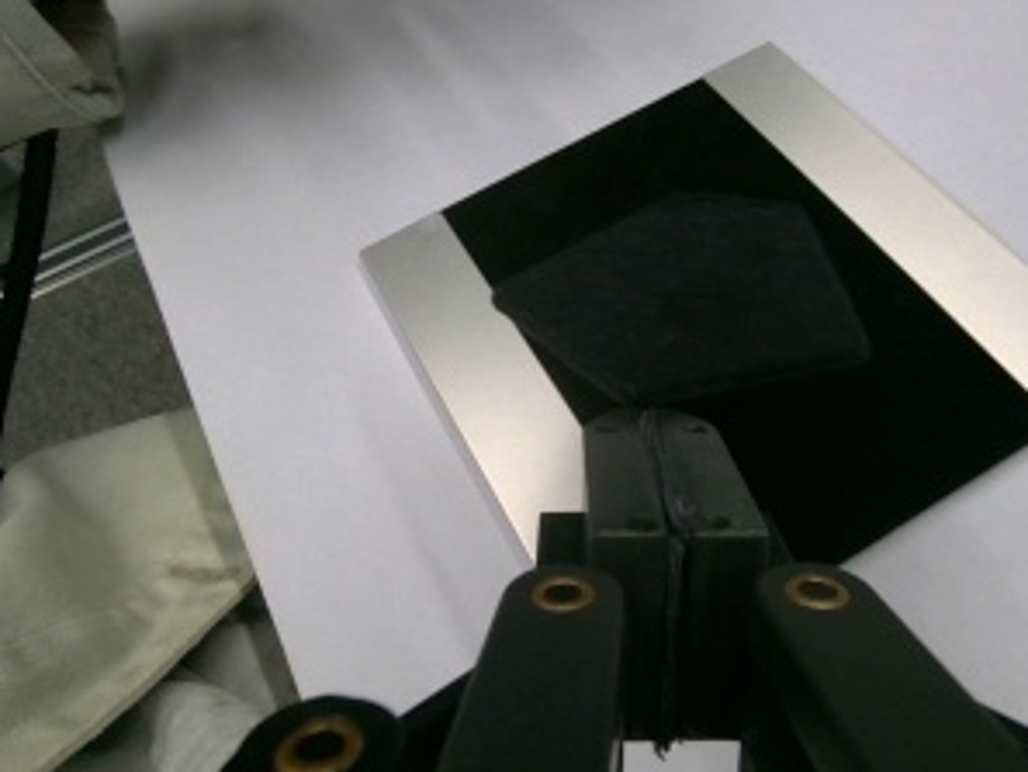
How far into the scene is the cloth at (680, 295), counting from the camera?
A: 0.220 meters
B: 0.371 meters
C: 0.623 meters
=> A: 0.220 meters
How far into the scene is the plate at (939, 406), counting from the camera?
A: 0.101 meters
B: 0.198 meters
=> B: 0.198 meters
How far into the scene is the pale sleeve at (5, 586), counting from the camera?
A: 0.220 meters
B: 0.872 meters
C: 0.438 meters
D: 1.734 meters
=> A: 0.220 meters
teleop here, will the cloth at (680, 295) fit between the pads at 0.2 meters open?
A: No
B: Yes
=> B: Yes
